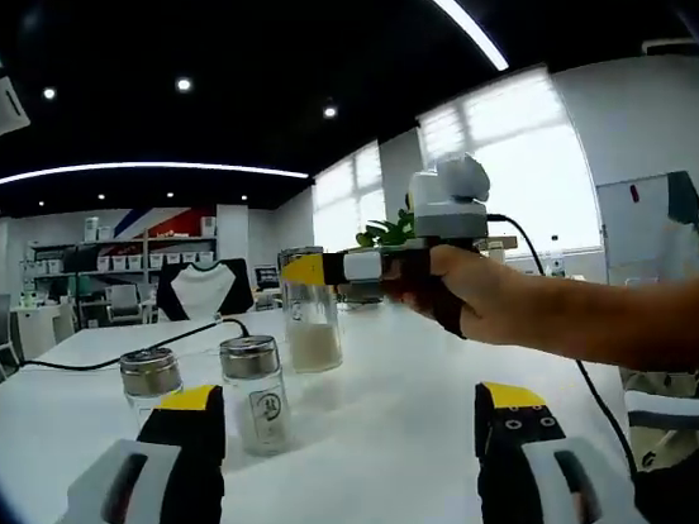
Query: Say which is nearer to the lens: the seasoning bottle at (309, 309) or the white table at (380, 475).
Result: the white table
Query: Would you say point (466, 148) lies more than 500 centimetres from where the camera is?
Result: no
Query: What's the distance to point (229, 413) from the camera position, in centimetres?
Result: 22.0 centimetres
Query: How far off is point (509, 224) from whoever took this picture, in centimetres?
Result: 209.5 centimetres
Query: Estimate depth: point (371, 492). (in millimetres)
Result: 113 millimetres
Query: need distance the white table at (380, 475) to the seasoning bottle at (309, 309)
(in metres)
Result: 0.234 metres
